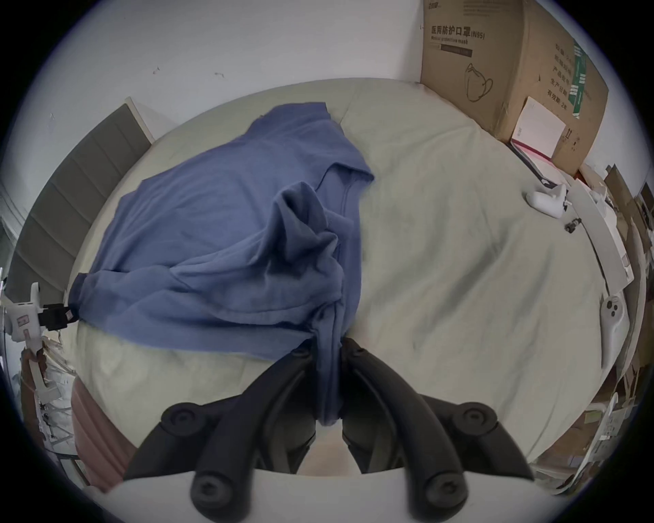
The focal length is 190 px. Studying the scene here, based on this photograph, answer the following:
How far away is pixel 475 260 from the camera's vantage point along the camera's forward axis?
0.161 m

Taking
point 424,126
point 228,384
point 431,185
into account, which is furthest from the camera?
point 424,126

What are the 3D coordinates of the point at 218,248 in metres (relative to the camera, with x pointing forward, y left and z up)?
(0.193, 0.120, 0.015)

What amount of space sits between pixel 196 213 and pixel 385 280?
0.260 meters

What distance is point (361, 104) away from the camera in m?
0.367

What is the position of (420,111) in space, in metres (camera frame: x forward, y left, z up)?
(0.339, -0.227, 0.365)

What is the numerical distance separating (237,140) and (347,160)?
248 millimetres

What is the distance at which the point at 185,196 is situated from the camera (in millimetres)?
250

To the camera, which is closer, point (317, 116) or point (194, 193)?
point (194, 193)

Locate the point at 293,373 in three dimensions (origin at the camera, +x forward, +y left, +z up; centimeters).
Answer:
(7.1, 1.4, -4.6)

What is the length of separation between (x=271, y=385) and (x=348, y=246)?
0.136 meters

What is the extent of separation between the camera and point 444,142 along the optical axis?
26.2 centimetres

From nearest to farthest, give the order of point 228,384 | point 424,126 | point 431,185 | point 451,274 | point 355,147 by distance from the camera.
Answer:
point 228,384 → point 451,274 → point 431,185 → point 355,147 → point 424,126

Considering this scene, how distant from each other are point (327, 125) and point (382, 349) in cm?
33.4

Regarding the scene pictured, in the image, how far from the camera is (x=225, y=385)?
0.447 feet

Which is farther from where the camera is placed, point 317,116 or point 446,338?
point 317,116

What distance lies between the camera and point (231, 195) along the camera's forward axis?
233mm

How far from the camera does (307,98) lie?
43.5cm

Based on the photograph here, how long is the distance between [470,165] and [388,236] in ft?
0.724

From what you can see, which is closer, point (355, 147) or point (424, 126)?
point (355, 147)

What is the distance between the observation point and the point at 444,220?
18.6 centimetres

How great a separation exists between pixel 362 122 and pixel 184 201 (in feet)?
1.150

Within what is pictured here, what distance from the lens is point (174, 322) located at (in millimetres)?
166
